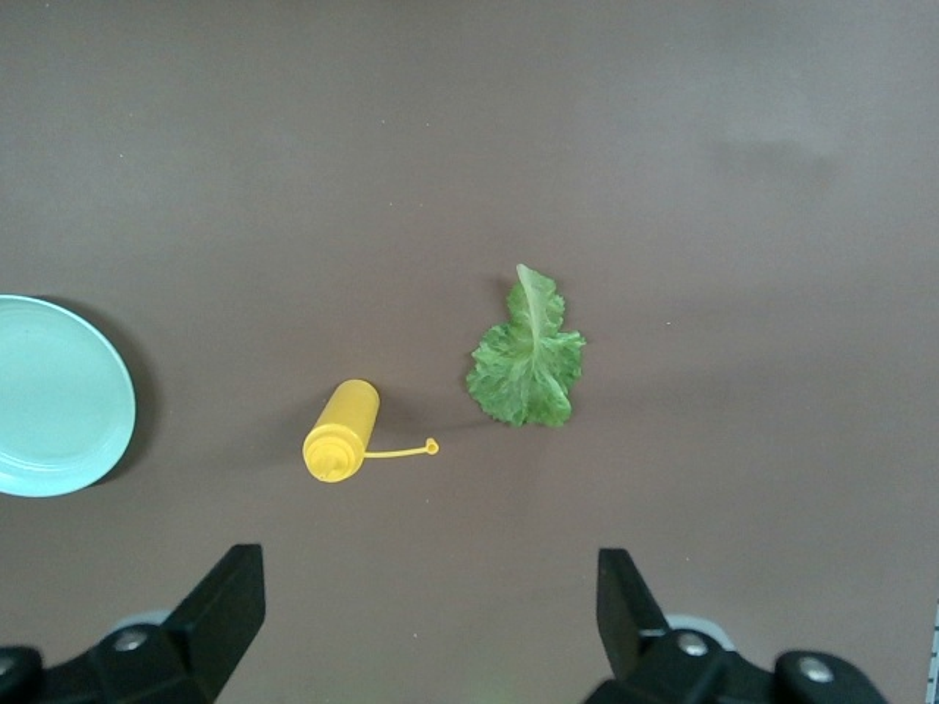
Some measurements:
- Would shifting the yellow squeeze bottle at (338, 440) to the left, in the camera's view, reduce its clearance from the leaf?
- No.
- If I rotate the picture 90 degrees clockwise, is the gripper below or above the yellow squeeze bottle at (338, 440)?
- Below.
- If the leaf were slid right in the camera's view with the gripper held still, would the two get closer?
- No.
